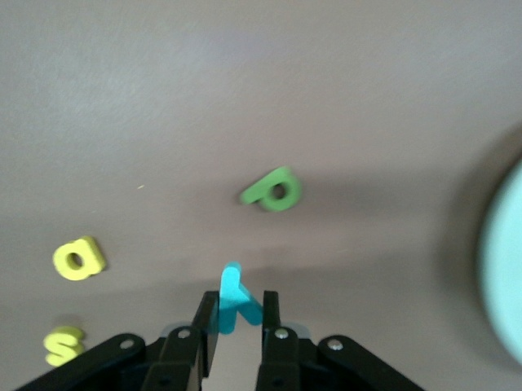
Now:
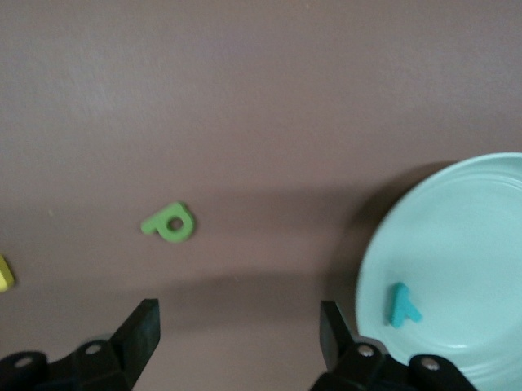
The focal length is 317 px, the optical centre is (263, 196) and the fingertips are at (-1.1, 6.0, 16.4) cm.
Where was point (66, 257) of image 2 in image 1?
[159, 233]
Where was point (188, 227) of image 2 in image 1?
[296, 194]
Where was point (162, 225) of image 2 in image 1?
[265, 194]
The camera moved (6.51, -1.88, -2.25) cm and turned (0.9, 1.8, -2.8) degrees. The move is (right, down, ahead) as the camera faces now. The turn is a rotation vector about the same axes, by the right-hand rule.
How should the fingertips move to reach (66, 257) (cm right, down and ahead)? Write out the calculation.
In image 1: (159, 233)
Lens distortion: small
With the camera's turn undone = (159, 233) rotated by (-0.9, -1.8, 2.8) degrees = (146, 233)
Shift in x = 146 - 66 = 80 px
Pixels from centre = 146 - 263 = -117 px
Depth = (focal length · move right - pixels from centre · move ahead) / shift = (317 · 6.51 - (-117) · (-2.25)) / 80 = (2063.67 - 263.25) / 80 = 1800.42 / 80 = 22.5 cm
Right of the camera = (x - centre x) · depth / focal length = (66 - 263) · 22.5 / 317 = -14.0 cm
Down from the camera = (y - centre y) · depth / focal length = (257 - 196) · 22.5 / 317 = 4.3 cm
Offset = (right, down, depth) - fingertips = (-14.0, 4.3, 22.5) - (-1.1, 6.0, 16.4) = (-12.9, -1.7, 6.1) cm
Would closing now pinch that exact spot? no
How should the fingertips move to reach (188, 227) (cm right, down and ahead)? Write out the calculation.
In image 1: (296, 194)
Lens distortion: small
With the camera's turn undone = (296, 194) rotated by (-0.9, -1.8, 2.8) degrees = (286, 200)
Shift in x = 286 - 188 = 98 px
Pixels from centre = 286 - 263 = 23 px
Depth = (focal length · move right - pixels from centre · move ahead) / shift = (317 · 6.51 - 23 · (-2.25)) / 98 = (2063.67 - (-51.75)) / 98 = 2115.42 / 98 = 21.6 cm
Right of the camera = (x - centre x) · depth / focal length = (188 - 263) · 21.6 / 317 = -5.1 cm
Down from the camera = (y - centre y) · depth / focal length = (227 - 196) · 21.6 / 317 = 2.1 cm
Offset = (right, down, depth) - fingertips = (-5.1, 2.1, 21.6) - (-1.1, 6.0, 16.4) = (-4.0, -3.9, 5.2) cm
Would closing now pinch that exact spot? no
